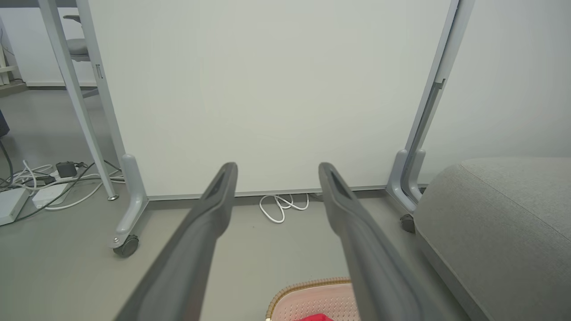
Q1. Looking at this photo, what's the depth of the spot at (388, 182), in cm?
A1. Approximately 89.5 centimeters.

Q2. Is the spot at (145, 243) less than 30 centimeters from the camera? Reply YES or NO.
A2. NO.

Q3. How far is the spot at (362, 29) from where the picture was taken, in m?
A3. About 0.611 meters from the camera.

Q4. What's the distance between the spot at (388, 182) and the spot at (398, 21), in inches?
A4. That's roughly 22.9 inches.

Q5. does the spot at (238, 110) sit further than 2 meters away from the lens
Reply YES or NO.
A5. NO.

